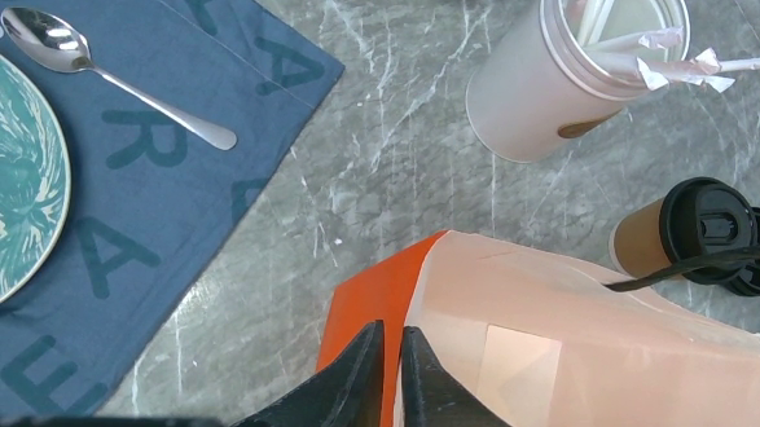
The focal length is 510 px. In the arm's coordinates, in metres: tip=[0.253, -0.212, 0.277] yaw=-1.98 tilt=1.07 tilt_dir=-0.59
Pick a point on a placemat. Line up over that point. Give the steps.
Placemat: pixel (159, 199)
Spot straight below the gripper: (302, 348)
Gap right in the image ≈ -0.111 m
Gap up in the image ≈ 0.108 m
Image right, in the arm's axes = (cos(yaw), sin(yaw)) = (cos(-1.98), sin(-1.98)) = (-0.398, -0.917)
Image up, in the arm's axes = (-sin(yaw), cos(yaw)) = (0.917, -0.398)
Move = gap right × image right + gap up × image up = -0.111 × (-0.398, -0.917) + 0.108 × (0.917, -0.398) = (0.143, 0.059) m
Goal = tip + move = (0.253, -0.212) + (0.143, 0.059) = (0.396, -0.153) m
Distance to move = √(0.143² + 0.059²) = 0.155 m
Already lined up (within 0.02 m)? 0.155 ≥ 0.02, so no
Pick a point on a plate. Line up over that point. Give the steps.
Plate: pixel (35, 177)
Spot straight below the gripper: (302, 348)
Gap right in the image ≈ -0.188 m
Gap up in the image ≈ 0.111 m
Image right, in the arm's axes = (cos(yaw), sin(yaw)) = (cos(-1.98), sin(-1.98)) = (-0.398, -0.917)
Image up, in the arm's axes = (-sin(yaw), cos(yaw)) = (0.917, -0.398)
Move = gap right × image right + gap up × image up = -0.188 × (-0.398, -0.917) + 0.111 × (0.917, -0.398) = (0.177, 0.128) m
Goal = tip + move = (0.253, -0.212) + (0.177, 0.128) = (0.430, -0.084) m
Distance to move = √(0.177² + 0.128²) = 0.218 m
Already lined up (within 0.02 m)? 0.218 ≥ 0.02, so no
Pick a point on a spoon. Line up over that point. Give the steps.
Spoon: pixel (49, 42)
Spot straight below the gripper: (302, 348)
Gap right in the image ≈ -0.190 m
Gap up in the image ≈ 0.212 m
Image right, in the arm's axes = (cos(yaw), sin(yaw)) = (cos(-1.98), sin(-1.98)) = (-0.398, -0.917)
Image up, in the arm's axes = (-sin(yaw), cos(yaw)) = (0.917, -0.398)
Move = gap right × image right + gap up × image up = -0.190 × (-0.398, -0.917) + 0.212 × (0.917, -0.398) = (0.270, 0.090) m
Goal = tip + move = (0.253, -0.212) + (0.270, 0.090) = (0.523, -0.122) m
Distance to move = √(0.270² + 0.090²) = 0.285 m
Already lined up (within 0.02 m)? 0.285 ≥ 0.02, so no
